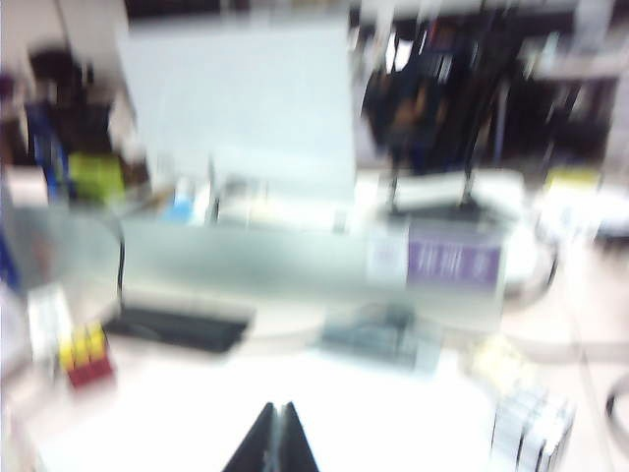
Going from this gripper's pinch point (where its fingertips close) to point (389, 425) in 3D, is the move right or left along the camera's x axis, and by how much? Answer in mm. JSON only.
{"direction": "right", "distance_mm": 89}

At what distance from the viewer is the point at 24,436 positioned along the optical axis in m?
0.538

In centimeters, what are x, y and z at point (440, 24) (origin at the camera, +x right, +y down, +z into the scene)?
(89.6, -156.4, 333.9)

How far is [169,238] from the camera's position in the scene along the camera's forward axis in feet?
2.544

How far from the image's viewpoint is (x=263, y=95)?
76.4 centimetres

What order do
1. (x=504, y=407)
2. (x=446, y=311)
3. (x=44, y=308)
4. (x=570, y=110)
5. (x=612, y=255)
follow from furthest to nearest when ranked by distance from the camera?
(x=570, y=110) → (x=612, y=255) → (x=44, y=308) → (x=446, y=311) → (x=504, y=407)

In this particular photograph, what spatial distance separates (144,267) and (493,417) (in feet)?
2.059

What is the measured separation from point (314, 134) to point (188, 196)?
15.34 inches

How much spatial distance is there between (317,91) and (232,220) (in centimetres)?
24.7

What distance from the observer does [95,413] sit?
0.564 meters

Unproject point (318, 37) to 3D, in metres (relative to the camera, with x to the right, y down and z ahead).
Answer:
(-0.002, -0.294, 0.672)

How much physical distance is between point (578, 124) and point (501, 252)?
10.103 feet

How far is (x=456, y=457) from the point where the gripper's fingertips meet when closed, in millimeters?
450

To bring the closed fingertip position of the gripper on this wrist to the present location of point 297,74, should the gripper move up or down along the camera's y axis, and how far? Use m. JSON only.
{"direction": "up", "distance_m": 0.293}

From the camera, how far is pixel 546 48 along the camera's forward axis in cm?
358.5

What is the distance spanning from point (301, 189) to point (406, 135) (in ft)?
7.868

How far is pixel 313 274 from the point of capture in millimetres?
709

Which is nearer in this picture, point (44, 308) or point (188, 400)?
point (188, 400)

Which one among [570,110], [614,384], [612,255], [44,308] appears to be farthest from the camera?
[570,110]

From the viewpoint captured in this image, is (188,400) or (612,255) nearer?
(188,400)

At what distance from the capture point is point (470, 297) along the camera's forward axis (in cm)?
62.8

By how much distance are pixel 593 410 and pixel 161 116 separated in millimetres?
881

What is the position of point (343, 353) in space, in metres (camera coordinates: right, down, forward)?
(0.033, 0.168, 0.630)

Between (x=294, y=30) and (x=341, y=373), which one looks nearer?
(x=341, y=373)

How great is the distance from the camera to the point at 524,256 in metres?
0.738

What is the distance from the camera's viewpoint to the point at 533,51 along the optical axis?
358.3cm

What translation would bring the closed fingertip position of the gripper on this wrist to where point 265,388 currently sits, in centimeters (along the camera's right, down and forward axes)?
(-6.1, 16.3, 48.4)
